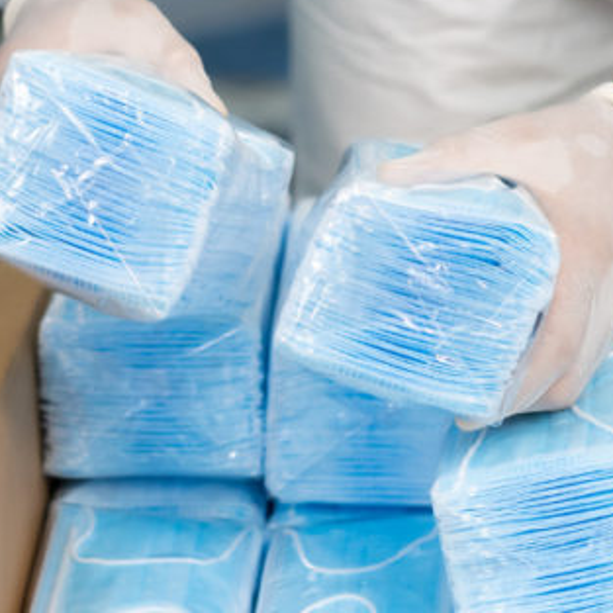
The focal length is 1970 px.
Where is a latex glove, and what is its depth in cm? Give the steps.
Position in the image: (586, 218)
Opposite edges: (566, 104), (574, 398)
Apparent size = sqrt((574 - 566)**2 + (398 - 104)**2) = 294 px
Physical size ~ 13.9 cm
Distance from the camera = focal length * physical size / apparent size = 1970 * 13.9 / 294 = 93.1 cm
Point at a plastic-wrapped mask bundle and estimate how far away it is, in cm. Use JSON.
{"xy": [128, 188], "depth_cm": 87.6}
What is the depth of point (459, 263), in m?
0.867
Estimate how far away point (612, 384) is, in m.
0.966
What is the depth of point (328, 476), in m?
1.035
